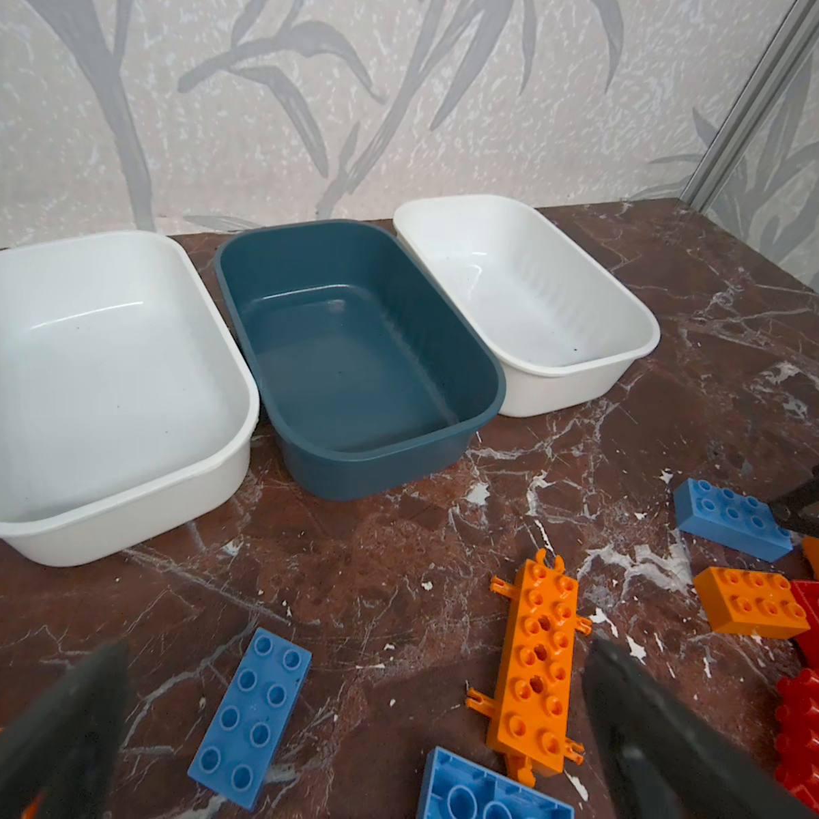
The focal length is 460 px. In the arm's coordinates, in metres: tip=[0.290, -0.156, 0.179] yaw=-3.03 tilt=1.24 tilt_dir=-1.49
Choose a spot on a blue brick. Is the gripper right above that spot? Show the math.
Blue brick: pixel (253, 715)
Where the gripper would land: (312, 792)
Error right in the image ≈ -0.029 m
Error up in the image ≈ 0.024 m
Image right, in the arm's axes = (cos(yaw), sin(yaw)) = (cos(-3.03), sin(-3.03)) = (-0.994, -0.111)
Image up, in the arm's axes = (-sin(yaw), cos(yaw)) = (0.111, -0.994)
Move = error right * image right + error up * image up = -0.029 * (-0.994, -0.111) + 0.024 * (0.111, -0.994) = (0.031, -0.021) m
Target = tip + move = (0.290, -0.156) + (0.031, -0.021) = (0.321, -0.177) m
Distance to move = sqrt(0.031^2 + (-0.021)^2) = 0.037 m
Lined up (within 0.02 m)? 0.037 >= 0.02, so no
